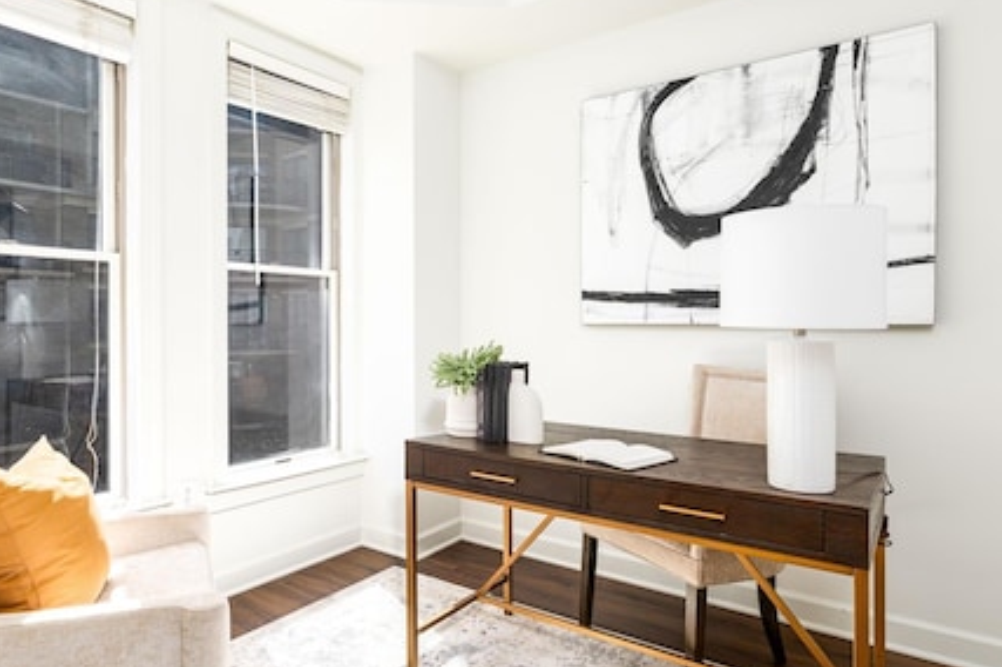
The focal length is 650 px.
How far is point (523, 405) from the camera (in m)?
2.233
